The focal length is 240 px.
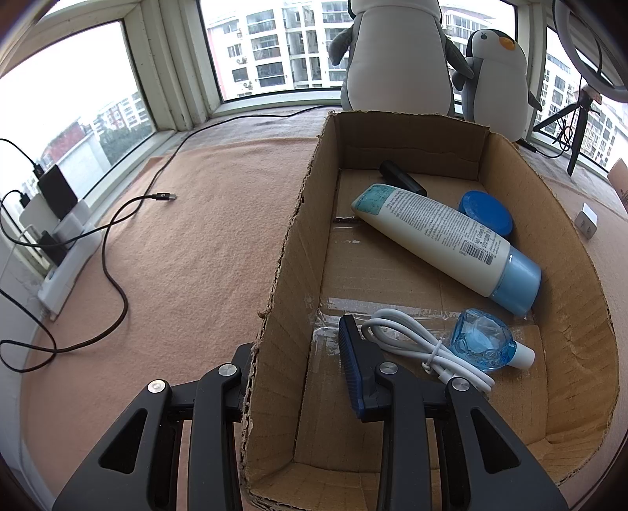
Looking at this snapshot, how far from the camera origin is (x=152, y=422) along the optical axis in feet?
0.158

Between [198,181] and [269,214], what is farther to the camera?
[198,181]

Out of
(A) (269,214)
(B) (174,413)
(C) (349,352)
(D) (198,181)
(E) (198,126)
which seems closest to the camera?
(B) (174,413)

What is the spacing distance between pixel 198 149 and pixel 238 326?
31.4 centimetres

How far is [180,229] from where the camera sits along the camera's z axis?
0.680 feet

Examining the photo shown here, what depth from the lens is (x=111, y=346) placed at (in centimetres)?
13.6

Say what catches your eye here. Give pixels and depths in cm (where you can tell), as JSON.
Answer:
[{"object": "white cable", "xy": [424, 346]}, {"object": "blue cap", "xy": [487, 213], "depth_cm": 14.8}, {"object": "black cylinder", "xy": [400, 177], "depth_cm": 18.6}, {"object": "small blue bottle", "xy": [487, 342], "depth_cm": 9.6}]

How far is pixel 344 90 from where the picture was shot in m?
0.297

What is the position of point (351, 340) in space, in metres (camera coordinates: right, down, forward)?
(0.018, 0.034, 0.099)

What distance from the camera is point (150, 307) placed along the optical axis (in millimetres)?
157

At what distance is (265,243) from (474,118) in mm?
386

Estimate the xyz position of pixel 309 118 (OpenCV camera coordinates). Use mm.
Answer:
(0, -242, 358)

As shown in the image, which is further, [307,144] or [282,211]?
[307,144]

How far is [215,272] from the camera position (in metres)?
0.170

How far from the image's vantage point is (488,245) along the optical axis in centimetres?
11.7

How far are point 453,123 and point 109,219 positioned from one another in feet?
1.398

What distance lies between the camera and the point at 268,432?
66 mm

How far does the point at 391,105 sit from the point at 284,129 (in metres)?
0.164
